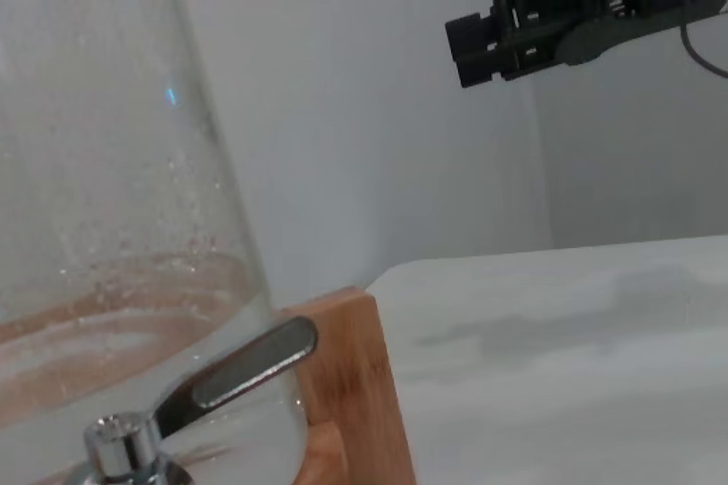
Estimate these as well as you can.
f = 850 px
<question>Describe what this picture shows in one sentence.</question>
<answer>A clear container with a shiny metal tap stands by a piece of wood in the foreground, with a white surface and a black mechanical arm behind it.</answer>
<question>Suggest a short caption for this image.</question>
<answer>Glassy dispenser and robot arm</answer>
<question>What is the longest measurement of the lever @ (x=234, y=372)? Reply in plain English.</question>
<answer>The length of the lever @ (x=234, y=372) is about 1.6 in.</answer>
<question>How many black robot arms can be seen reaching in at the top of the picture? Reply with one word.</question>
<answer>One</answer>
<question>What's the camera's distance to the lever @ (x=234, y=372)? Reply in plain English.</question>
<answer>The z-distance from the camera to the lever @ (x=234, y=372) is 7.3 in.</answer>
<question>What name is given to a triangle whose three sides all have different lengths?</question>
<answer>A scalene triangle</answer>
